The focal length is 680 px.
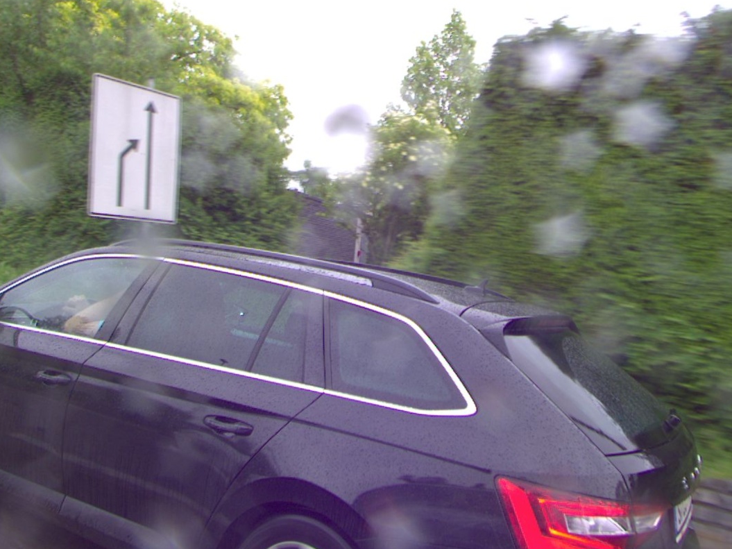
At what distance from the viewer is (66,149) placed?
419 inches

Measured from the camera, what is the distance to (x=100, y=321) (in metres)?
3.44

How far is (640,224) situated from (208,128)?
747 cm

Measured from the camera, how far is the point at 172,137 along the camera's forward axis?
876 cm

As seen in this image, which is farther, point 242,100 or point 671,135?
point 242,100

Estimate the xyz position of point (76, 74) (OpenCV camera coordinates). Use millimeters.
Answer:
(-4773, -3182, 11276)

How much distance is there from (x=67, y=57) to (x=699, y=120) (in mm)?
10084

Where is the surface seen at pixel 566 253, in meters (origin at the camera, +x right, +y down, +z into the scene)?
(1.71, -0.17, 5.83)

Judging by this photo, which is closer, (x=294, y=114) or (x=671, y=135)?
(x=671, y=135)

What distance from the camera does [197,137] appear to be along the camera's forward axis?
1079 cm

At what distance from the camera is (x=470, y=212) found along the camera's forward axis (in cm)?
639

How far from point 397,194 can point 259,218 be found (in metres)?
4.18

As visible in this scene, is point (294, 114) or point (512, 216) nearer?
point (512, 216)

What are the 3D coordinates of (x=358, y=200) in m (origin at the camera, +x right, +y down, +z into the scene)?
(-0.16, -1.59, 15.20)

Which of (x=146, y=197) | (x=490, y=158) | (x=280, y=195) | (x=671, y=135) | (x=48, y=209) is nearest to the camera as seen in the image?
(x=671, y=135)

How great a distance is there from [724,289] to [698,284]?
187mm

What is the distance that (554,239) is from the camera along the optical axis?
587 centimetres

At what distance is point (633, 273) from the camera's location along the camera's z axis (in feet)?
18.3

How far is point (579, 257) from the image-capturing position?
5764 millimetres

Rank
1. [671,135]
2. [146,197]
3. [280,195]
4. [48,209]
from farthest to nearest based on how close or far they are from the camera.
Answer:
[280,195], [48,209], [146,197], [671,135]

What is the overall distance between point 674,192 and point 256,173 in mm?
7420

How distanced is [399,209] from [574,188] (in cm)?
917

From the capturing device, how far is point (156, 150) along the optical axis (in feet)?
28.1
